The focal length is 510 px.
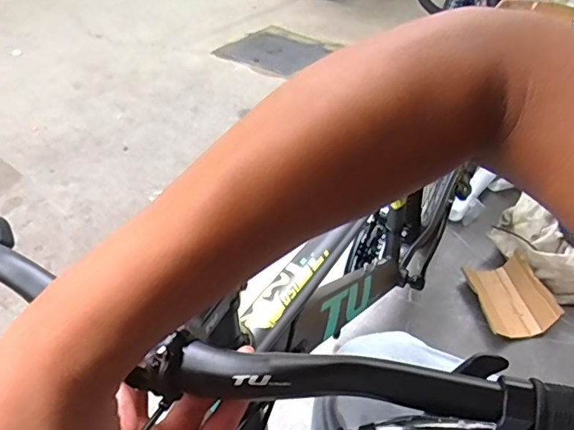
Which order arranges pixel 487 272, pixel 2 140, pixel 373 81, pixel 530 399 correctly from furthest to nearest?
pixel 2 140 → pixel 487 272 → pixel 530 399 → pixel 373 81

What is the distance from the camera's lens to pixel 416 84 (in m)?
0.214

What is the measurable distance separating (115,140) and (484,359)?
2.260 metres

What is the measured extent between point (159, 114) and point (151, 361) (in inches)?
91.23

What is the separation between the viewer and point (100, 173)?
7.060ft

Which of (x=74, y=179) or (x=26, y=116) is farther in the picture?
(x=26, y=116)

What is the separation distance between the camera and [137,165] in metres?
2.178

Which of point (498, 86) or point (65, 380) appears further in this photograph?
point (498, 86)

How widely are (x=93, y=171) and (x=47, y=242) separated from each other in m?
0.443

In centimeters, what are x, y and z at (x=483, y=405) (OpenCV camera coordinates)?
(10.0, 9.7, 25.5)

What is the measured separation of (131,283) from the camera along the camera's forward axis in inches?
7.49

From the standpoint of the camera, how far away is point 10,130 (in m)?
2.443

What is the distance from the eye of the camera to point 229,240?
20.3 cm

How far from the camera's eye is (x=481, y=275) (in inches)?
47.34

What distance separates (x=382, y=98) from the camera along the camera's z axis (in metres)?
0.209

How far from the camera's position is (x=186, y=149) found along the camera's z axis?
2242 millimetres

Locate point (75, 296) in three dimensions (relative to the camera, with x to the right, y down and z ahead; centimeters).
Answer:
(-7.6, 2.9, 18.7)

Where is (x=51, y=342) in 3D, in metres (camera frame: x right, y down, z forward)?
(-0.083, 0.045, 0.185)

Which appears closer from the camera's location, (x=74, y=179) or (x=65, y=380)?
(x=65, y=380)

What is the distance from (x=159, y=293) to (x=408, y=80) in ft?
0.436

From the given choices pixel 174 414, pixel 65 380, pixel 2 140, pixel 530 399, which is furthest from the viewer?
pixel 2 140

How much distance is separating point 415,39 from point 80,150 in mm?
2287

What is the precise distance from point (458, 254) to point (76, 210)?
55.45 inches
